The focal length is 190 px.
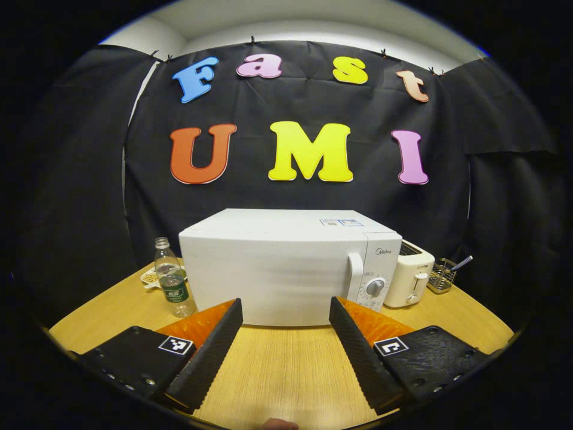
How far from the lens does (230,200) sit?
0.714 m

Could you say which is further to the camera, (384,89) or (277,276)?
(384,89)

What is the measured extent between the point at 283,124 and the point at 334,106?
0.817ft

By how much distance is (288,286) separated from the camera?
29.9 centimetres

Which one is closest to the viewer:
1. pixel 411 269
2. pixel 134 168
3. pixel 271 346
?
pixel 271 346

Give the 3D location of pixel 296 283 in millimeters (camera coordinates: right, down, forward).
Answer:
(16, 129, 298)

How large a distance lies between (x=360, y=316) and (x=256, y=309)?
0.263 meters

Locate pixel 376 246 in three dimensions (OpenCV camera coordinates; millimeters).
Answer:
(150, 60, 289)

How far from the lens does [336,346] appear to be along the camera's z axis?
0.266m

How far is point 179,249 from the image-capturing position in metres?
0.718

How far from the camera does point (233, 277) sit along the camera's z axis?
29.5 cm

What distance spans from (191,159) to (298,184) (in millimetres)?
450

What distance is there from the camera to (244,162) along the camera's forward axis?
0.705 meters

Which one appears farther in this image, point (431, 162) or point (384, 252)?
point (431, 162)

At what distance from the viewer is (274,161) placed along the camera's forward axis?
0.712 metres

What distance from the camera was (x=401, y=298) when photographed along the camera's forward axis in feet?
1.162

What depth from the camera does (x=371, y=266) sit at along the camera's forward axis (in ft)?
0.976

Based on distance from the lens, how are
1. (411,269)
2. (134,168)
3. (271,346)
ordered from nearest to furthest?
1. (271,346)
2. (411,269)
3. (134,168)

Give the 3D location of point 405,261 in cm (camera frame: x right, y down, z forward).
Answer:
(26.3, 11.6, 35.2)

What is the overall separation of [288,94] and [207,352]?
90.1cm

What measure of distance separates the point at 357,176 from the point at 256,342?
706 mm

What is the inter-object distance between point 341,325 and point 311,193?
25.51 inches

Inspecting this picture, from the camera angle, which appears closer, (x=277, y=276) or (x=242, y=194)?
(x=277, y=276)
